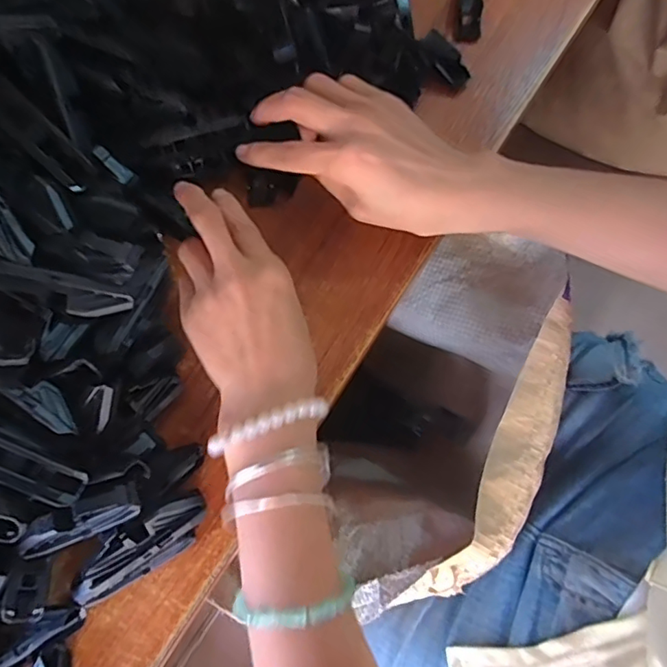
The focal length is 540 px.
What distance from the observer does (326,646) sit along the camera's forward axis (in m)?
0.262

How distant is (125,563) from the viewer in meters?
0.302

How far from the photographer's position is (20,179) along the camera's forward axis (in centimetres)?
29.3

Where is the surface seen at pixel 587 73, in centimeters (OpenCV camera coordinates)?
(35.3, -36.3, 74.7)

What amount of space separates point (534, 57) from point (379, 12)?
4.74 inches

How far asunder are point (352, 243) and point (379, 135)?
0.086 metres

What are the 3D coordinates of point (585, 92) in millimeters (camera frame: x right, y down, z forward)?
(365, -350, 779)

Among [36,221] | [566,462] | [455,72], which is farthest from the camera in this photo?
[566,462]

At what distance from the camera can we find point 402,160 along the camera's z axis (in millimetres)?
301

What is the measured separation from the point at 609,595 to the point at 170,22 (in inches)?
18.57

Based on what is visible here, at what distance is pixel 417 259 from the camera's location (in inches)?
14.24

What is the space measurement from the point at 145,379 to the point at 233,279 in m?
0.091

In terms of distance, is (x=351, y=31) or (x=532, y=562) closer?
(x=351, y=31)

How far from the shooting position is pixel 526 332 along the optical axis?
432mm

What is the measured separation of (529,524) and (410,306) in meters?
0.209

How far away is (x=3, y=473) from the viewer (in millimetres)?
280

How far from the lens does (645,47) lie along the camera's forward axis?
0.652 metres

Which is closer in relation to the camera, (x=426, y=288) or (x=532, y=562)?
(x=532, y=562)

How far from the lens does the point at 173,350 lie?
344 mm

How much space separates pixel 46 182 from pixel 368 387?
48.1 centimetres

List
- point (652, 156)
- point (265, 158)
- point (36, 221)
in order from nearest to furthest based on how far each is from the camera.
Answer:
point (36, 221) < point (265, 158) < point (652, 156)

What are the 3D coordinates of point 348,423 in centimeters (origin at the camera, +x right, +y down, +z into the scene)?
(1.9, 11.3, 68.9)
